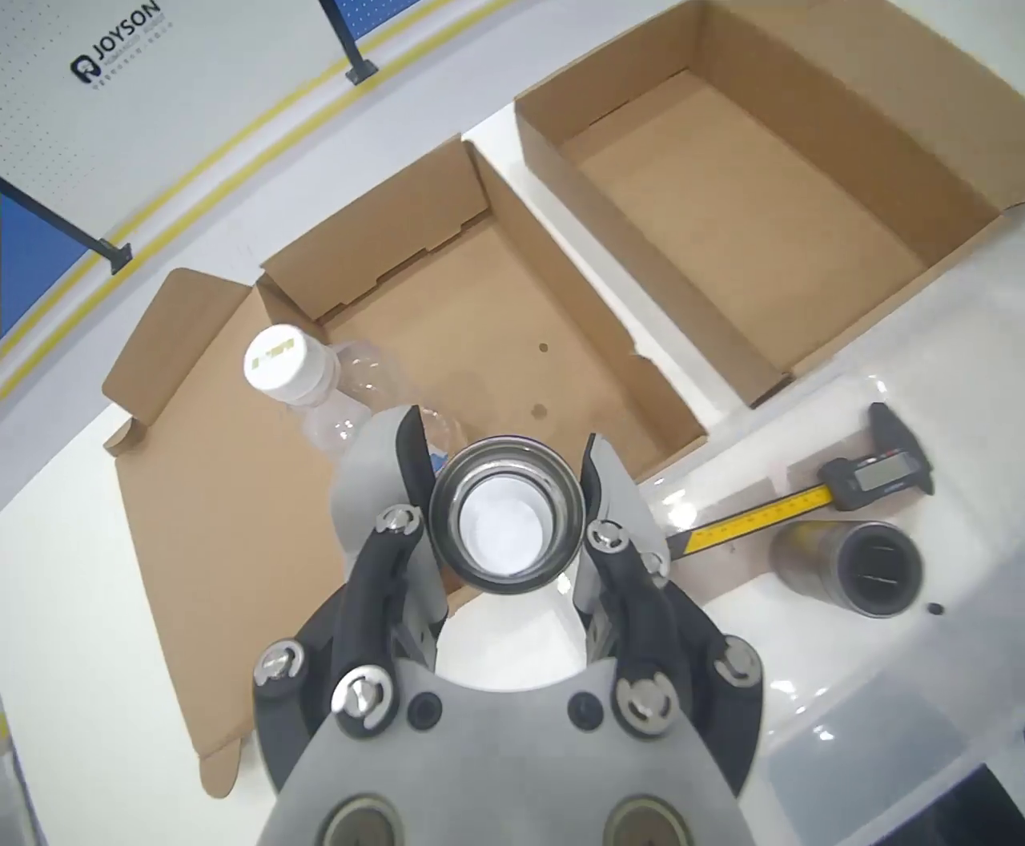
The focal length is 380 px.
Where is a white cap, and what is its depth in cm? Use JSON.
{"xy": [290, 365], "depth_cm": 14.9}
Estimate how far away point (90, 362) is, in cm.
157.4
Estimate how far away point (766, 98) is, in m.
0.320
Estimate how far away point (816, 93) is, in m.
0.284
